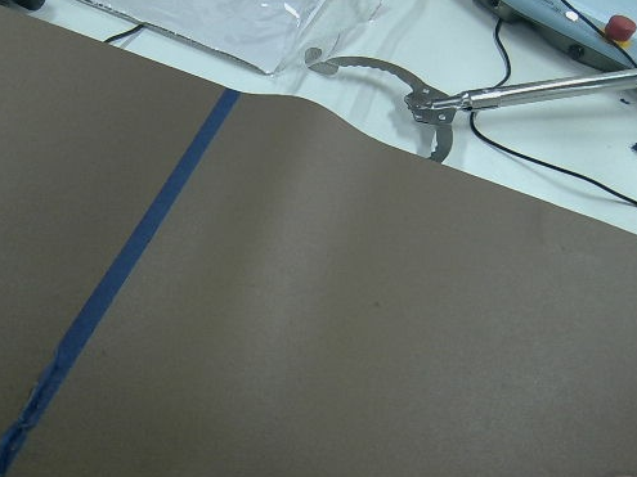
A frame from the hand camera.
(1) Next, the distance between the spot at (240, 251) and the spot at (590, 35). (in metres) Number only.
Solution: 0.540
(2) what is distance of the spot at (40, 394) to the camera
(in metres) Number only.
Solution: 0.235
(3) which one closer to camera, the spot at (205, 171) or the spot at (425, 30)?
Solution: spot at (205, 171)
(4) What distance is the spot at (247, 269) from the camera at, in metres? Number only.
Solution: 0.294
